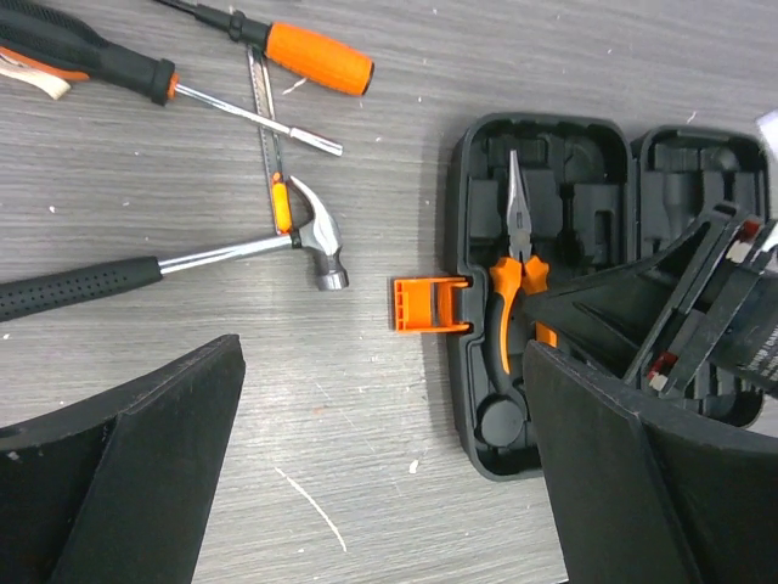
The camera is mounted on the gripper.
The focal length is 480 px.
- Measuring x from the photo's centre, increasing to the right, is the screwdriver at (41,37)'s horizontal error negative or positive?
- negative
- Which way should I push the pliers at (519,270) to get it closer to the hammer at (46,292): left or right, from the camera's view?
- left
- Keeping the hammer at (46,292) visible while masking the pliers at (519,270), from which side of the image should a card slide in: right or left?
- right
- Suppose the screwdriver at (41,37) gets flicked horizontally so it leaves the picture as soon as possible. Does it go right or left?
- left
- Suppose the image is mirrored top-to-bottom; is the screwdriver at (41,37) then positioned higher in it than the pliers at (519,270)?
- no
